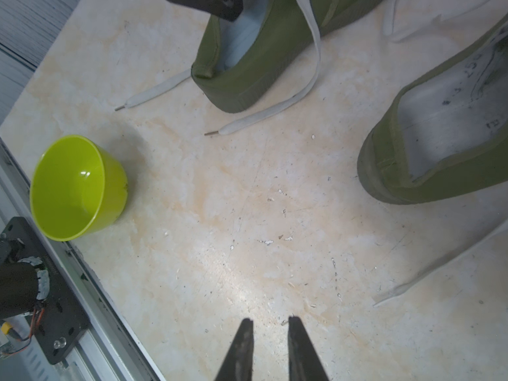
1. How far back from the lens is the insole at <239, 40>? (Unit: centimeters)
20.3 cm
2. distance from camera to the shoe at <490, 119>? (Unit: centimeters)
18.1 cm
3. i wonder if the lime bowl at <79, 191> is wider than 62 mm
yep
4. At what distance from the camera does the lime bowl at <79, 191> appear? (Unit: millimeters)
290 mm
